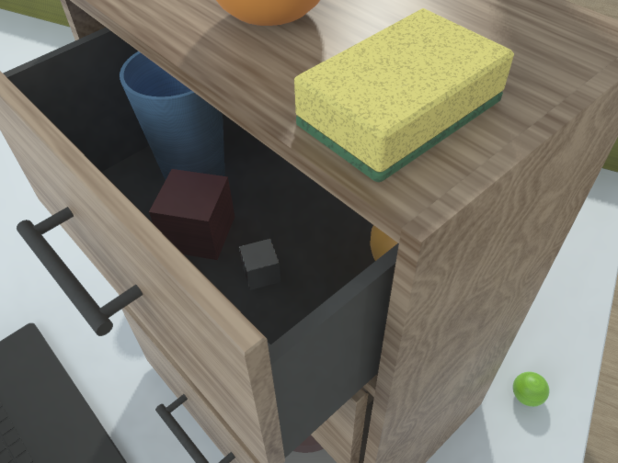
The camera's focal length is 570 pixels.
Which sits closer to the camera, the point at (43, 396) or the sponge near (401, 92), in this frame?
Answer:
The sponge near (401, 92) sits closer.
Report the depth difference of the ball near (531, 389) with respect to the block near (194, 212).
Answer:
Roughly 11.3 inches farther from the camera.
Looking at this photo, what's the depth of the point at (553, 155)?
Answer:
Close to 12.6 inches.
Need the camera-distance difference: the point at (91, 354) minus the cup near (174, 119).
Answer:
The gap is 14.6 inches.
How far apart are the cup near (174, 119) and the sponge near (401, 92) in real space, point to point?
Answer:
approx 8.3 inches
